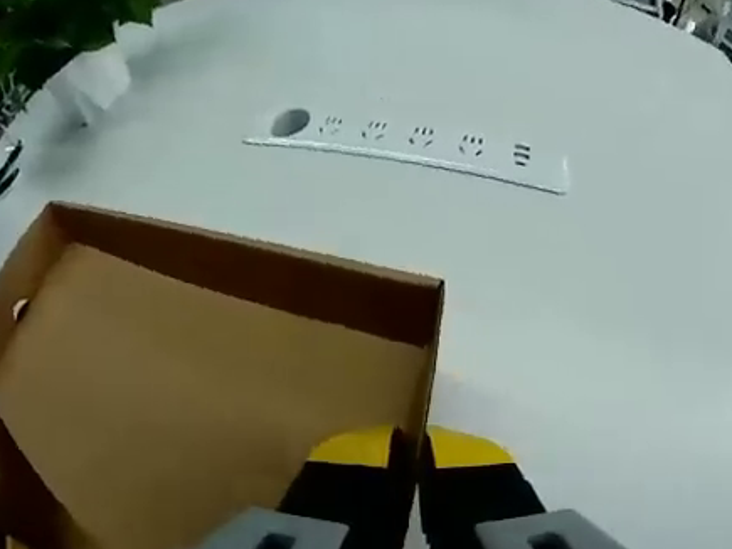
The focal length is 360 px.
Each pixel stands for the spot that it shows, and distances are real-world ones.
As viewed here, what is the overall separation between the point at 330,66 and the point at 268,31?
120 mm

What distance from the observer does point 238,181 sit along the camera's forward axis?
24.9 centimetres

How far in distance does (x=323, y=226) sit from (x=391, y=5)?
316 mm

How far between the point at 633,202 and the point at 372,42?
0.292 m

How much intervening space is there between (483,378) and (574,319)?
0.075 m

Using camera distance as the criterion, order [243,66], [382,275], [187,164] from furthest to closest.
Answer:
[243,66] > [187,164] > [382,275]

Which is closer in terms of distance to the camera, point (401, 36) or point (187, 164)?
point (187, 164)

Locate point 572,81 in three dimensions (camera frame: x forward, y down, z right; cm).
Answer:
(28.6, -20.4, 21.3)

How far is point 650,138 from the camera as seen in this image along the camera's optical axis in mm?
259

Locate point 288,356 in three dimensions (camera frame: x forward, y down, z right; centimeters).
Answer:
(14.3, 3.4, -3.3)

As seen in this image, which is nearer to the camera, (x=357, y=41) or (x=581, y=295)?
(x=581, y=295)

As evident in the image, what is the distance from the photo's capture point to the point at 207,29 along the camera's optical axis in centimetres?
34.3

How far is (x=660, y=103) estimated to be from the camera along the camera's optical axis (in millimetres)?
283

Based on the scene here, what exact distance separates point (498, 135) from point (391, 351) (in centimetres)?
20.7

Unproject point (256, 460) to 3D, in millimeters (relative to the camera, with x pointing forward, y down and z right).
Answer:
(128, 76, -47)

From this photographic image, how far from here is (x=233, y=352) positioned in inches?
5.77

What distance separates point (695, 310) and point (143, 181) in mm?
479

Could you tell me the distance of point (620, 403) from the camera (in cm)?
17.9

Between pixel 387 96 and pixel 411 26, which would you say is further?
pixel 411 26

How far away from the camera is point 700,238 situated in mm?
218

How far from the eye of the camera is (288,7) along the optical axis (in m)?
0.348

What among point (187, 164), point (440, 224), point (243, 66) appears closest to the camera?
point (440, 224)

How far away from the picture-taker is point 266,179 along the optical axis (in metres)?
0.248
